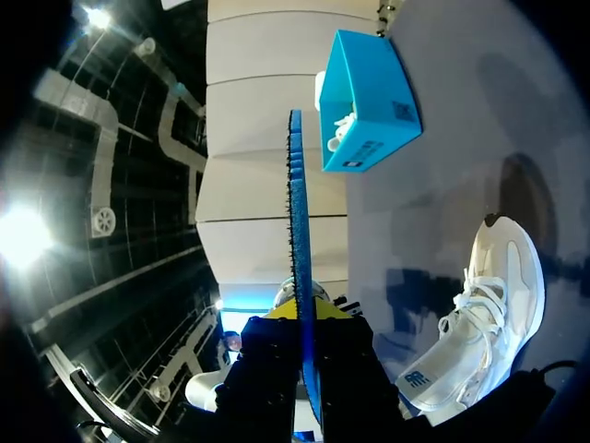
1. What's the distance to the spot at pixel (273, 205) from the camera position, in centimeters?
161.6 centimeters.
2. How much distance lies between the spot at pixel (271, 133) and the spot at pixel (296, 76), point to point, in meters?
0.652 meters.
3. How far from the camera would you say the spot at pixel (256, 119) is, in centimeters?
164.2 centimeters.
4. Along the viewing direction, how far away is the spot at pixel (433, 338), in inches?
10.6 inches.
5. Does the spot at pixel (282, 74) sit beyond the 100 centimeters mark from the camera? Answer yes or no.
Yes.
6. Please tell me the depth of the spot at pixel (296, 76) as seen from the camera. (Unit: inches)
57.7 inches.
